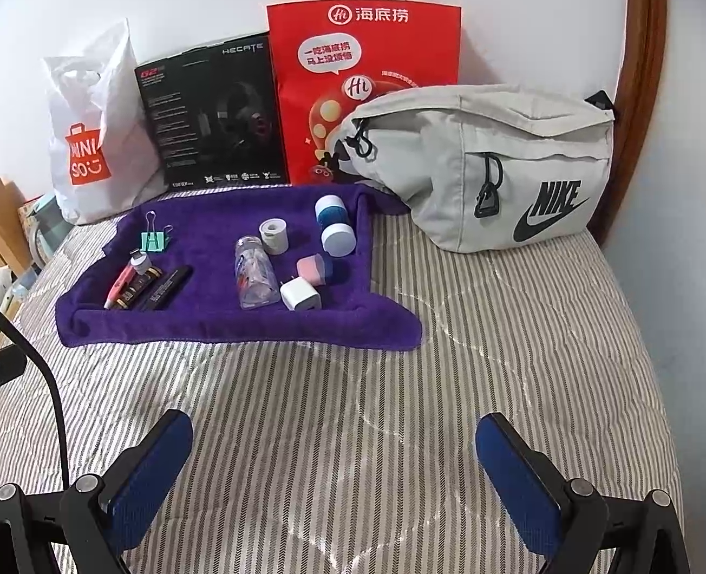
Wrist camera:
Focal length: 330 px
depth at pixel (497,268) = 35.9cm
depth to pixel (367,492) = 20.4cm
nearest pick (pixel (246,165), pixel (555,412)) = pixel (555,412)
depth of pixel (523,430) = 23.0cm
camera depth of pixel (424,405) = 25.1cm
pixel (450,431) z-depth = 23.5cm
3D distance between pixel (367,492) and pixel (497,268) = 27.6cm
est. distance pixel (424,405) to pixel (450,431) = 3.0cm
